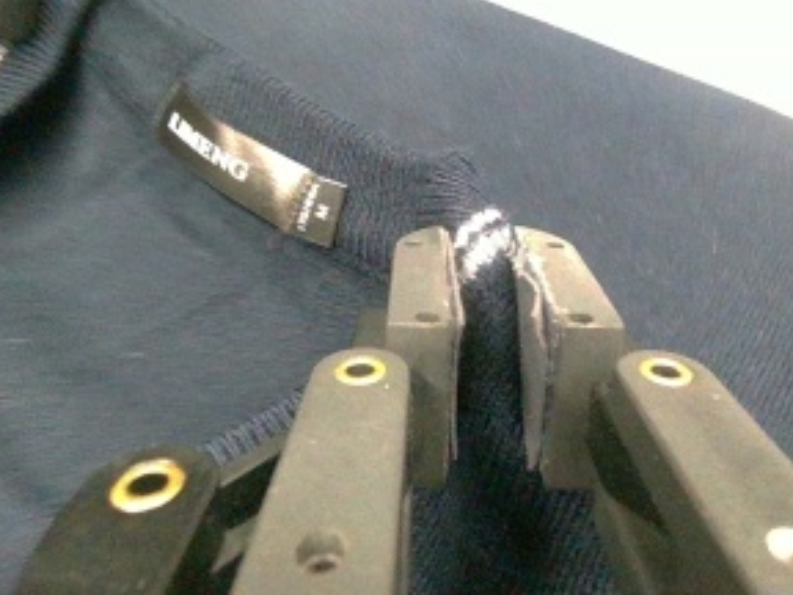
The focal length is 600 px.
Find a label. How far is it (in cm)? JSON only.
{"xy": [254, 174], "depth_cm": 15.7}
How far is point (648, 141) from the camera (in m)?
0.179
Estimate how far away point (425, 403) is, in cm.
8.0
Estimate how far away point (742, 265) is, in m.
0.153
